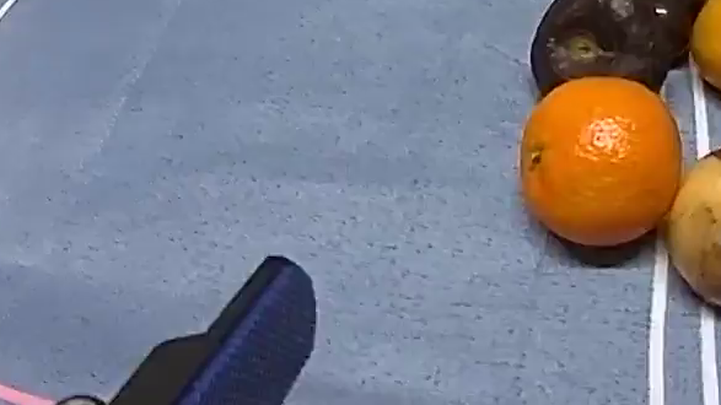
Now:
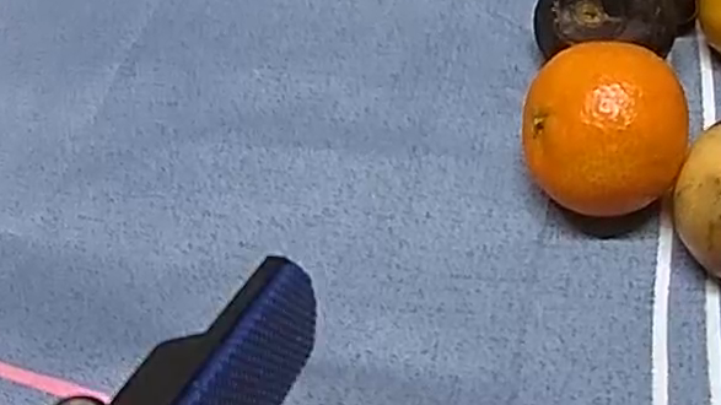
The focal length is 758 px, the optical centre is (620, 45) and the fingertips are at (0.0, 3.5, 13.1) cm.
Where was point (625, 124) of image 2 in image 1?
[620, 157]
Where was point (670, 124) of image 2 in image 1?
[663, 155]
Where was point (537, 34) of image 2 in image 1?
[533, 69]
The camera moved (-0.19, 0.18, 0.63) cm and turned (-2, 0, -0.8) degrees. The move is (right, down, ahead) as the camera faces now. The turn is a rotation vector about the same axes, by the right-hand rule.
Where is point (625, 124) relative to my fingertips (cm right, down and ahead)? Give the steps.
Match in image 1: (620, 157)
Lens distortion: small
With the camera's turn undone = (620, 157) rotated by (2, 0, 0.8) degrees = (619, 130)
Shift in x = 619 - 625 = -6 px, too small to triangulate
Estimated depth ≈ 18.3 cm
Right of the camera = (x - centre x) × depth / focal length = (625 - 620) × 18.3 / 758 = 0.1 cm
Down from the camera = (y - centre y) × depth / focal length = (124 - 45) × 18.3 / 758 = 1.9 cm
From the fingertips = (right, down, depth) - fingertips = (0.1, 1.9, 18.3) - (0.0, 3.5, 13.1) = (0.1, -1.6, 5.2) cm
Would closing now pinch that exact spot? no
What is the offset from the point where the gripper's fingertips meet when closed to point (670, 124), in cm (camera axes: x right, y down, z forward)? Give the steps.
Match in image 1: (663, 155)
Lens distortion: too large to triangulate
Estimated depth ≈ 18.7 cm
Right of the camera = (x - centre x) × depth / focal length = (670 - 620) × 18.7 / 758 = 1.2 cm
Down from the camera = (y - centre y) × depth / focal length = (124 - 45) × 18.7 / 758 = 1.9 cm
From the fingertips = (right, down, depth) - fingertips = (1.2, 1.9, 18.7) - (0.0, 3.5, 13.1) = (1.2, -1.6, 5.6) cm
Would closing now pinch that exact spot? no
